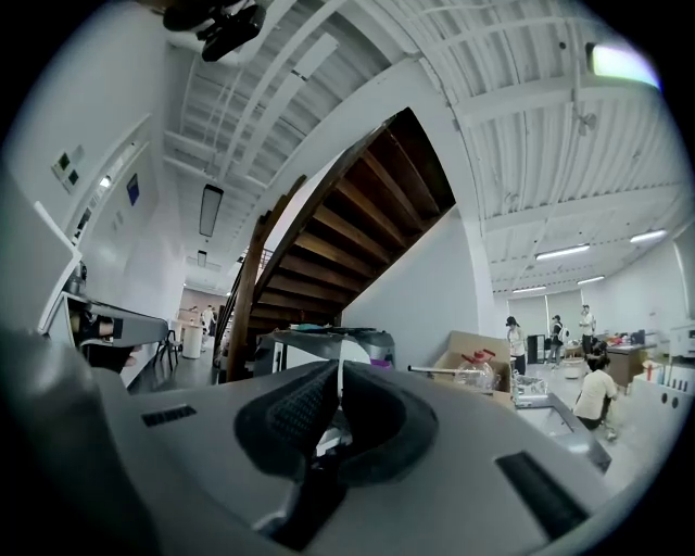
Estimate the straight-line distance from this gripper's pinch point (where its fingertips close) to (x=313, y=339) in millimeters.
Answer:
828

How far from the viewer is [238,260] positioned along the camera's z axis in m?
3.31

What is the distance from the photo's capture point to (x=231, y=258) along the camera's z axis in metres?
3.24

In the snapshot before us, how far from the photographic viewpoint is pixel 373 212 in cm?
137.1

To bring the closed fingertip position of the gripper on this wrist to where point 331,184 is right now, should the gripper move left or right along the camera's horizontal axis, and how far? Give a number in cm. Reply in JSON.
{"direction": "left", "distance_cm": 7.6}

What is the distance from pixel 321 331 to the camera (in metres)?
1.02

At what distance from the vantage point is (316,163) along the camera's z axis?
3.721 feet

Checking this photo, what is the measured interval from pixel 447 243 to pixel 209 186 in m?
2.55

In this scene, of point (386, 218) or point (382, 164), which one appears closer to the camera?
point (382, 164)

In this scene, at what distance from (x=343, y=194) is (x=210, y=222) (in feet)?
5.90

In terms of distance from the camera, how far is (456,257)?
1529 millimetres

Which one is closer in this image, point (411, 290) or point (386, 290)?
point (411, 290)

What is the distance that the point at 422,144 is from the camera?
3.376ft

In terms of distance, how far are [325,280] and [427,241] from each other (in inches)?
49.36

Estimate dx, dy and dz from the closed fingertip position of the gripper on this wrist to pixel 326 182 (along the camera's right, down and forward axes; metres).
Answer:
(-0.119, -0.760, 0.961)

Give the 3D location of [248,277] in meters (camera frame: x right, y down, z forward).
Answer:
(-1.018, -0.044, 1.603)

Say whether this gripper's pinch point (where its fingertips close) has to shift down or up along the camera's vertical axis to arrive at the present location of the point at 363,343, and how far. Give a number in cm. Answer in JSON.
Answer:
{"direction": "down", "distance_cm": 49.1}

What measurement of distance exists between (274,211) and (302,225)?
2.142ft

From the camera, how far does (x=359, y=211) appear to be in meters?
1.30

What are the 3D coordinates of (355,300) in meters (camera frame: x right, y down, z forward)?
(0.161, 0.258, 2.239)

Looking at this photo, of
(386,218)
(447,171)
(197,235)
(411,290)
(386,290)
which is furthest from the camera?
(197,235)

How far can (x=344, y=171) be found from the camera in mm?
983

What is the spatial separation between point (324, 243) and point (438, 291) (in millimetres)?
1266

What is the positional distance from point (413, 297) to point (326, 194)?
136.5 cm

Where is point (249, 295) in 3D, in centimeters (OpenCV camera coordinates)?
(-99.2, 15.0, 158.1)

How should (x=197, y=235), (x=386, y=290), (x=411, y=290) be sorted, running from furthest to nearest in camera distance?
(x=197, y=235)
(x=386, y=290)
(x=411, y=290)

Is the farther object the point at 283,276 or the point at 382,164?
the point at 283,276
